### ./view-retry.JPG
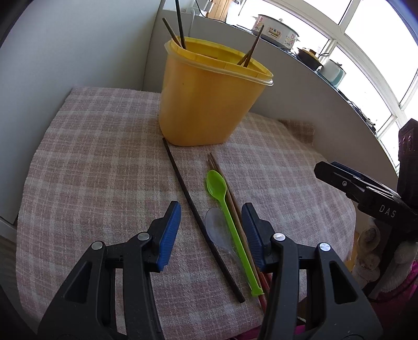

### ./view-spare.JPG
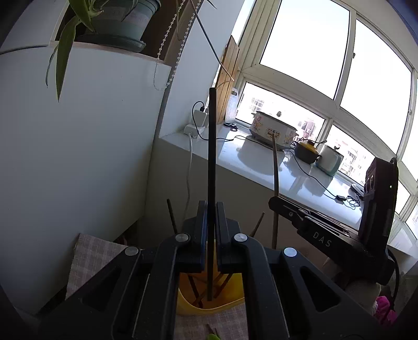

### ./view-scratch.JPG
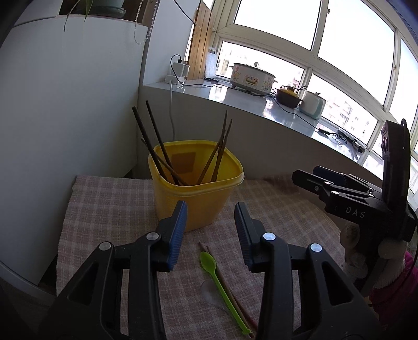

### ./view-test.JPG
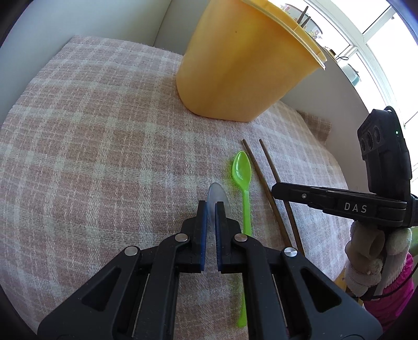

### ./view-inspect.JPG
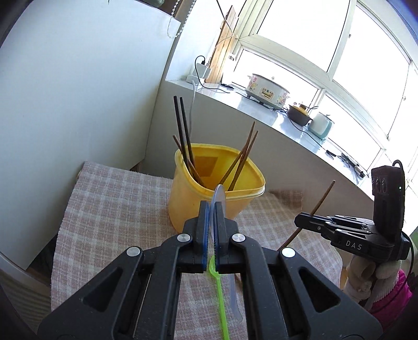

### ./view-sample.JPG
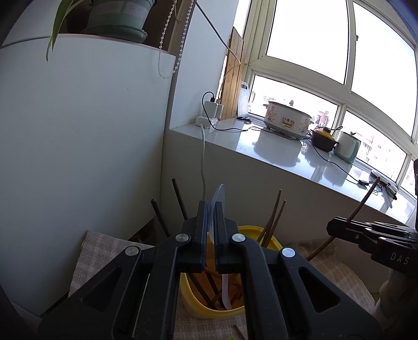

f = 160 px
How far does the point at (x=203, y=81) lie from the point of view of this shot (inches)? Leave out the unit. 19.1
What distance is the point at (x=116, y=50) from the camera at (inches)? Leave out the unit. 7.4
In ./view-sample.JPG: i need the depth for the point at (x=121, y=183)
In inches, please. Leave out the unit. 13.2
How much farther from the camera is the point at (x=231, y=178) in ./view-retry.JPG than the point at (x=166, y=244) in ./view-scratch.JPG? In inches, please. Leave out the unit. 6.5
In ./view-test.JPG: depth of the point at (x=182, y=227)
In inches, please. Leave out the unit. 3.5
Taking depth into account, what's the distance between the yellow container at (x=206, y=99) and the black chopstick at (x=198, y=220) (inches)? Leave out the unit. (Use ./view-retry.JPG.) 5.5
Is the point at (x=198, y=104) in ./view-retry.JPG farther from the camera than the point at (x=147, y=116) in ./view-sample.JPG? No
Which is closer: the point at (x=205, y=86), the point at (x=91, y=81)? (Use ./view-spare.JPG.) point at (x=91, y=81)
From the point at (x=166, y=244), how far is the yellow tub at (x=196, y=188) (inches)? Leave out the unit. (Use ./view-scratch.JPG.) 5.1
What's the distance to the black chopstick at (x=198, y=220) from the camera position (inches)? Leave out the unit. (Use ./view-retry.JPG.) 7.1
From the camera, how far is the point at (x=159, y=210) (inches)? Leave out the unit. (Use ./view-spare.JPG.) 20.6
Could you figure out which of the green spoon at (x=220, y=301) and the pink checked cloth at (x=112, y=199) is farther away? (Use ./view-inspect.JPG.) pink checked cloth
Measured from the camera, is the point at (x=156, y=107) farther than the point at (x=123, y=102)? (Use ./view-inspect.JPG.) Yes
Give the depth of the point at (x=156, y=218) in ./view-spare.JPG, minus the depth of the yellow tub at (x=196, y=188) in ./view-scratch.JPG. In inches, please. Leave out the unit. 13.5
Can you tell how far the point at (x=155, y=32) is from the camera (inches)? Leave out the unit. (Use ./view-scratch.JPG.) 13.8
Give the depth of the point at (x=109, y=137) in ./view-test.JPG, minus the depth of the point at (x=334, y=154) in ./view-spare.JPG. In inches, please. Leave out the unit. -23.7
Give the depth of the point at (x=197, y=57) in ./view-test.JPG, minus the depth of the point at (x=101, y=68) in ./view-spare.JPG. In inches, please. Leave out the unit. -2.0
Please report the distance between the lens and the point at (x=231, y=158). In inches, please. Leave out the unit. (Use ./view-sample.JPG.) 14.9
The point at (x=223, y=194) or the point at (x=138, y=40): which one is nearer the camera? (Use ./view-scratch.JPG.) point at (x=223, y=194)
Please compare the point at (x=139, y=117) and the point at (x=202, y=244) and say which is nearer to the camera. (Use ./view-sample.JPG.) point at (x=202, y=244)
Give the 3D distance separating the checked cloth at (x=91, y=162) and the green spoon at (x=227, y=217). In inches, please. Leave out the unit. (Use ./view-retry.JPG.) 7.5
